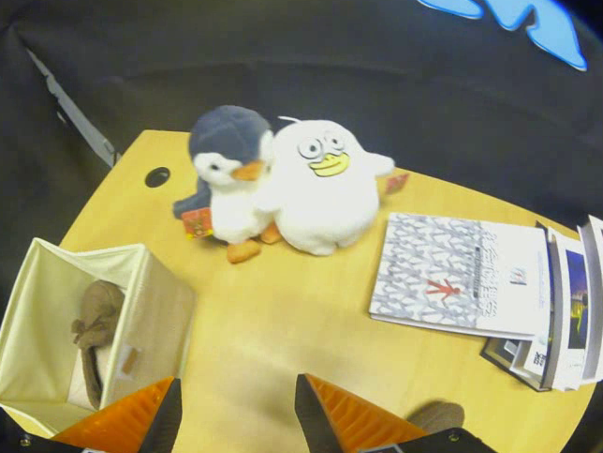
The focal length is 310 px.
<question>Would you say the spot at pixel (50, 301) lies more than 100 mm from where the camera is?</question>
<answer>Yes</answer>
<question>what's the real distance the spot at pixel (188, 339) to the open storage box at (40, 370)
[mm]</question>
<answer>240</answer>
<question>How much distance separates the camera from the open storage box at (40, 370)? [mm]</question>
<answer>269</answer>
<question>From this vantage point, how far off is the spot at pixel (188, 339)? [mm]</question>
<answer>386</answer>
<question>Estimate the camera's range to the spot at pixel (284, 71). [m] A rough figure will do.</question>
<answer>0.52</answer>
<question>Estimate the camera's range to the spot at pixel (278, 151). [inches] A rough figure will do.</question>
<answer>14</answer>
